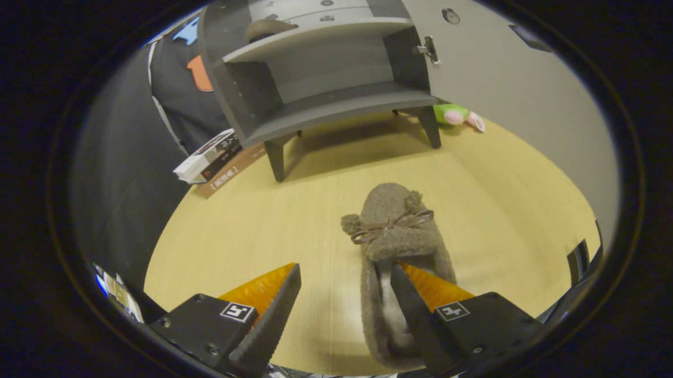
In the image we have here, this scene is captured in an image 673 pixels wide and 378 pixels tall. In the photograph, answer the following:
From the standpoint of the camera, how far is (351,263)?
0.21m

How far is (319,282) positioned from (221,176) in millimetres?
449

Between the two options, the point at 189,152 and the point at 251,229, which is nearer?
the point at 251,229

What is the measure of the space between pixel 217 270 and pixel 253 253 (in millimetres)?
88

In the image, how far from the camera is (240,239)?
28.6 cm

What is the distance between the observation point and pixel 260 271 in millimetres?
225

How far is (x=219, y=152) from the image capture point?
451 millimetres

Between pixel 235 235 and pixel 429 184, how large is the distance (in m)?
0.36

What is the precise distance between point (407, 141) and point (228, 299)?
1.474 ft

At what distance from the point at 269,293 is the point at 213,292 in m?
0.23

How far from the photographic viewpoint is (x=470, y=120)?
0.37 m

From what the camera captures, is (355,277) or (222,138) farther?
(222,138)

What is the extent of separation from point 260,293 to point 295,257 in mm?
151

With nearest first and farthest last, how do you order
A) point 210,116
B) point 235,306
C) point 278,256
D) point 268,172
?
1. point 235,306
2. point 278,256
3. point 268,172
4. point 210,116

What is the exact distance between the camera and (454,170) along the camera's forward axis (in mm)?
290

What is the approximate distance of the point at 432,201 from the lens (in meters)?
0.26

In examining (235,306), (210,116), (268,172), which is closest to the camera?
(235,306)

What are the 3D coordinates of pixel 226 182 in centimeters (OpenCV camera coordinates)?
(-32.9, -2.4, 48.3)

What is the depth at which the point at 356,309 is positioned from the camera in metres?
0.16

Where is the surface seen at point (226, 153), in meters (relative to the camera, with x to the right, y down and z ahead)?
(-0.334, -0.125, 0.476)

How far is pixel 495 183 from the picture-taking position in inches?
9.39

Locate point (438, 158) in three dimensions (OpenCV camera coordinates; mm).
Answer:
(205, -73, 328)

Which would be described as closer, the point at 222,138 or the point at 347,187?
the point at 347,187
